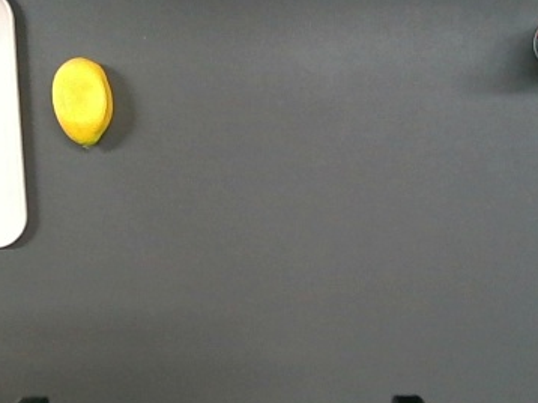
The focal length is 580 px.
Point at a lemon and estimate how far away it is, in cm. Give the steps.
Pixel: (80, 87)
Opposite edges: (82, 57), (82, 145)
Size in pixels = 145 - 57 = 88 px
Physical size ≈ 8.4 cm
Distance from the camera = focal length * physical size / size in pixels = 580 * 8.4 / 88 = 55.4 cm
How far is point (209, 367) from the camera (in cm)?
62.5
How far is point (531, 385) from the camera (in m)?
0.618
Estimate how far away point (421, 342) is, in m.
0.616
